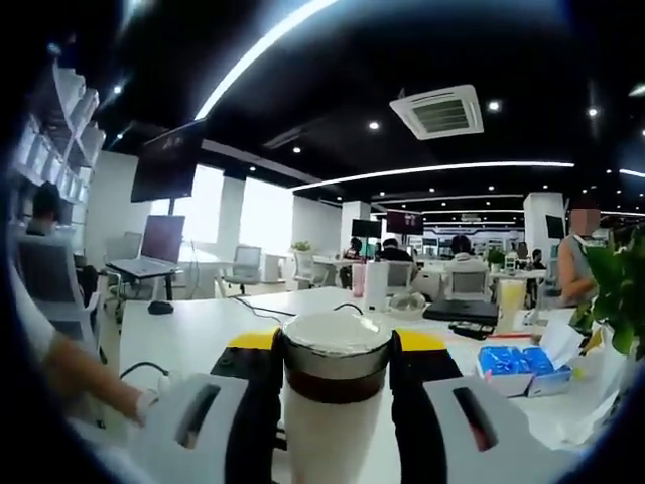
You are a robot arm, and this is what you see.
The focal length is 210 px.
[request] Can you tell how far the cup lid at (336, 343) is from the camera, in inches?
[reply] It's roughly 3.5 inches from the lens.
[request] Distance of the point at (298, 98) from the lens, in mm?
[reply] 2484 millimeters, roughly.
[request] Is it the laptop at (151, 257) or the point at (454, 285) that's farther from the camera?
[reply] I'd go with the point at (454, 285).
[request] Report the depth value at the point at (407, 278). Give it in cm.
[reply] Depth: 216.5 centimeters.
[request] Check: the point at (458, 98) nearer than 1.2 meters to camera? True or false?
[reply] False.
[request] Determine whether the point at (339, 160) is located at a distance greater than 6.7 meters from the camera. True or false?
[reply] False.
